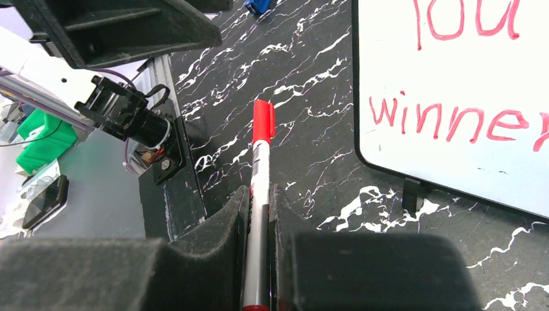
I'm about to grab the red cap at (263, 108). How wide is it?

1.4 cm

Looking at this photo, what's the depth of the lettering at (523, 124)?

17.7 cm

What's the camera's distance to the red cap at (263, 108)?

18.8 cm

